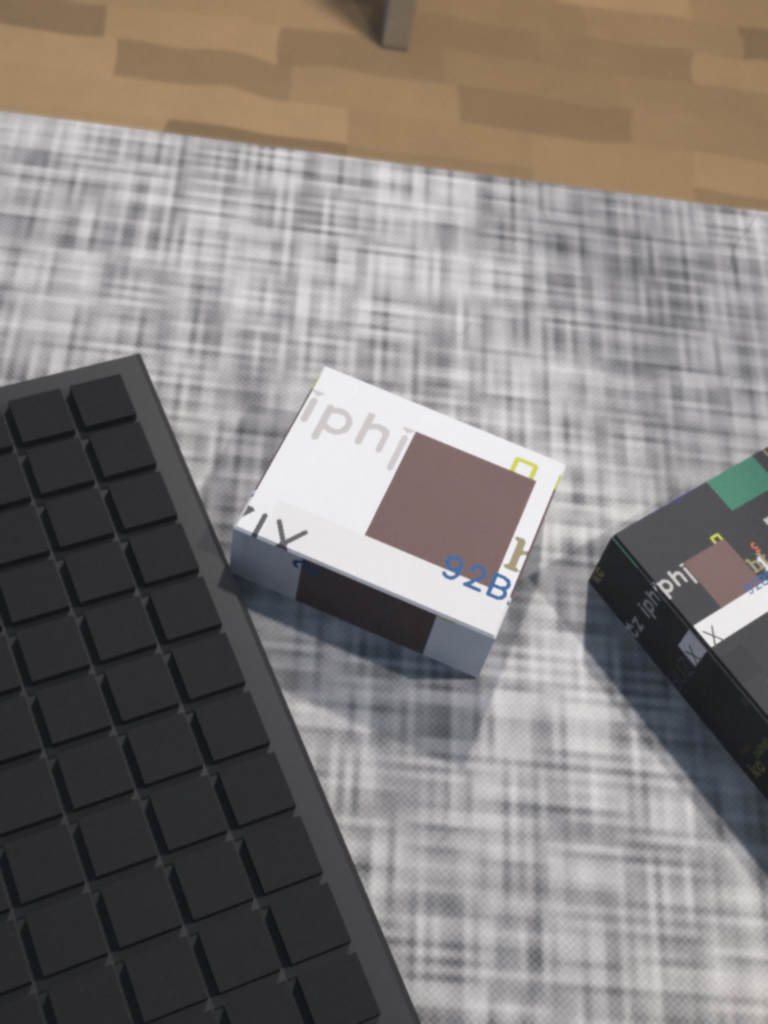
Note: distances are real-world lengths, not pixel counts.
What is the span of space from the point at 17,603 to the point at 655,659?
188 millimetres

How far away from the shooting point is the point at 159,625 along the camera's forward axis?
1.315 feet

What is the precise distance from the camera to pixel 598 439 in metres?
0.475

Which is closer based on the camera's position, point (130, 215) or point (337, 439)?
point (337, 439)

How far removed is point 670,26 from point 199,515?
4.926 feet

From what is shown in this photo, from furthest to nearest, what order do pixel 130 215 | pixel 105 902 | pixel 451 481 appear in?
pixel 130 215 > pixel 451 481 > pixel 105 902

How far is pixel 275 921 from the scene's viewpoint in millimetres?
359

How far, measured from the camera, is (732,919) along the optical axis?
39.3 cm

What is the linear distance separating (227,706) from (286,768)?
23 millimetres

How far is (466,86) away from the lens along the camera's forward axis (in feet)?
5.353

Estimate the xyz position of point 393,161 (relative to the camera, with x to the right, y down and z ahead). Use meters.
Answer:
(0.010, -0.381, 1.551)

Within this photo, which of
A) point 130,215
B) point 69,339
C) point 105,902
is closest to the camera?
point 105,902

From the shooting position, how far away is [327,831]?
0.376 metres

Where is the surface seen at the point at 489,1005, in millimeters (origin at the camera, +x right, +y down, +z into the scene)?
(27, 129, 372)

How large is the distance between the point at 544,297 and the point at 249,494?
0.136 metres

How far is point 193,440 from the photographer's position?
45.3cm

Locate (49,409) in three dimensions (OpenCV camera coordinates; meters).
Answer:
(-0.101, -0.031, 0.431)

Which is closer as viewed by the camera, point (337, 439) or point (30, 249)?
point (337, 439)

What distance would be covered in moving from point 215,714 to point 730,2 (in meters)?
1.630

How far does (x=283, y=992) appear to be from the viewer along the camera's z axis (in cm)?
35.0

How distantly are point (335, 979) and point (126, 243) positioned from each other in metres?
0.262

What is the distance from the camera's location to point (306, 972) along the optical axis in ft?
1.158

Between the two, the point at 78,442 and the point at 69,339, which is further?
the point at 69,339
